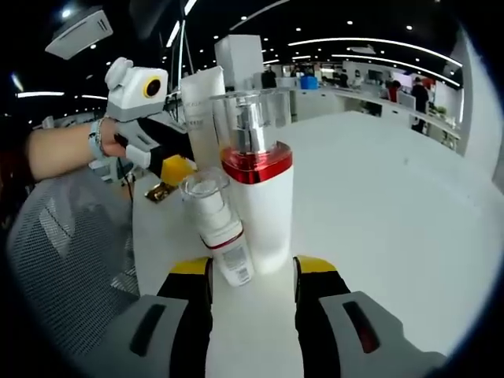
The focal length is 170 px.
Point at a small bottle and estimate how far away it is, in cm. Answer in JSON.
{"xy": [203, 189], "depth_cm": 8.7}
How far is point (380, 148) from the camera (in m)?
0.374
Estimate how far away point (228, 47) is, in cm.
299.7
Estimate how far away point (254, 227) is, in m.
0.109
